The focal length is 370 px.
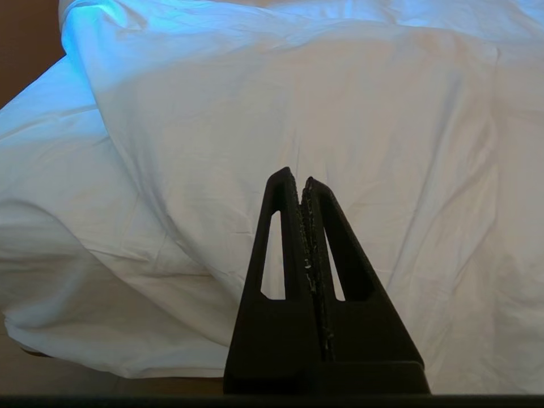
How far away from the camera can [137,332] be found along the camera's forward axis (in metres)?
0.53

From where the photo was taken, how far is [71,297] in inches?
19.52

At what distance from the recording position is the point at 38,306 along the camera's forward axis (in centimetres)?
53.5

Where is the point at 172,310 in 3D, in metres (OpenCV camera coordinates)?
(-0.128, 0.137, 0.469)

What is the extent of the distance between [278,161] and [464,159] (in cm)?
20.5

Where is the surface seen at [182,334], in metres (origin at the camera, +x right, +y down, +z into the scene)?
(-0.131, 0.192, 0.534)

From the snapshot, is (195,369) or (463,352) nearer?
(463,352)

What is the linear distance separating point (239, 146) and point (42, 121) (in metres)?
0.36

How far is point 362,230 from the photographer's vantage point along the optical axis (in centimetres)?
36.2

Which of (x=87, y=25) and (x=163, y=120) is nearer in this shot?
(x=163, y=120)

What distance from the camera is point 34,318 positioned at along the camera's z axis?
21.56 inches

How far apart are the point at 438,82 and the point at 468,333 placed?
12.11 inches

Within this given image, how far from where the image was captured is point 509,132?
46.7 cm

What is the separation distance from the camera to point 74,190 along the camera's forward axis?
0.47 meters

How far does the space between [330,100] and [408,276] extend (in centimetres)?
22.9

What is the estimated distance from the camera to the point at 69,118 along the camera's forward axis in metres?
0.58

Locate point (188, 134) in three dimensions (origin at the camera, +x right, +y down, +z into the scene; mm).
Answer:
(-100, -83, 436)

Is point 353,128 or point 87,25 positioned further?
point 87,25

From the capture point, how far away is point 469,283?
0.38 meters

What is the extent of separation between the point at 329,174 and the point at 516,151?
0.817 feet

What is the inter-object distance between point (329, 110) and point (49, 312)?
0.48 meters
